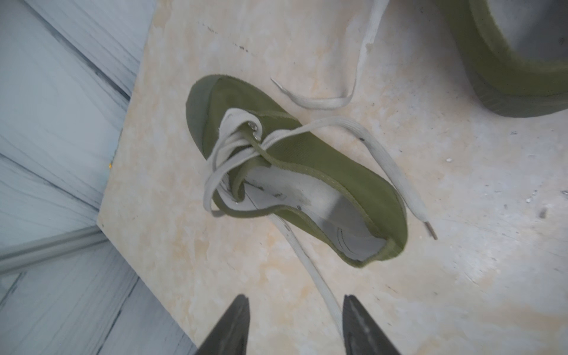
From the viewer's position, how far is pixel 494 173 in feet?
0.537

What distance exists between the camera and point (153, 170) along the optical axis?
30.9 cm

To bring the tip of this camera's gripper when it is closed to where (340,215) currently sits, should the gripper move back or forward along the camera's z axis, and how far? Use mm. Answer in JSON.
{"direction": "forward", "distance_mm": 107}

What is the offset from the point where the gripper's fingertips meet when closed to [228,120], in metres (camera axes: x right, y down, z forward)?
(-0.046, -0.097, 0.053)

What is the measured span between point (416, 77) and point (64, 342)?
55.9 cm

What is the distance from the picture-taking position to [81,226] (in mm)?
389

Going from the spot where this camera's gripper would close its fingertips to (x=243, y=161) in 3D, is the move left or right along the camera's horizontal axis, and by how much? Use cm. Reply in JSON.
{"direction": "left", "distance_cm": 3.8}

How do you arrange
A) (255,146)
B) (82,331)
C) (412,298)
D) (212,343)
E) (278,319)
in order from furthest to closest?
(82,331) → (278,319) → (412,298) → (255,146) → (212,343)

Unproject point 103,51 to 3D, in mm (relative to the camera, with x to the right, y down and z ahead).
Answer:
(-246, -168, 263)

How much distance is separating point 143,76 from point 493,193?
0.433 meters

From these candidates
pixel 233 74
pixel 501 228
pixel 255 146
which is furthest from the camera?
pixel 233 74

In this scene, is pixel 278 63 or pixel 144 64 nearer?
pixel 278 63

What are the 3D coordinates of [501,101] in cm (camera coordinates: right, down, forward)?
(14.2, -5.5, 13.3)

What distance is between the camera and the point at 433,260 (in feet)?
0.617

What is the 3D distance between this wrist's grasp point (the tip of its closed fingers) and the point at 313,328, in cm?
19.0

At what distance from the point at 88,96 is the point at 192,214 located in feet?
0.691

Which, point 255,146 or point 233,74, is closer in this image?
point 255,146

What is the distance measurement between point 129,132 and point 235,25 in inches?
9.19

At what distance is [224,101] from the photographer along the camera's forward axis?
0.193 meters

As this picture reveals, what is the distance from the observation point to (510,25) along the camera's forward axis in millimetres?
144

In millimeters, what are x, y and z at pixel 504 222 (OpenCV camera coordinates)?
(179, 27, 165)

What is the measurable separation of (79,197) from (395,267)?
1.663 ft

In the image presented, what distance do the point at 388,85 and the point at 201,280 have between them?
339mm

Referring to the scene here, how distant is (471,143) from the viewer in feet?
0.546

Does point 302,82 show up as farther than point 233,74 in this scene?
No

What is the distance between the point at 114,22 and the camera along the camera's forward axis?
0.253 meters

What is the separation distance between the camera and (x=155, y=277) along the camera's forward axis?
0.345 metres
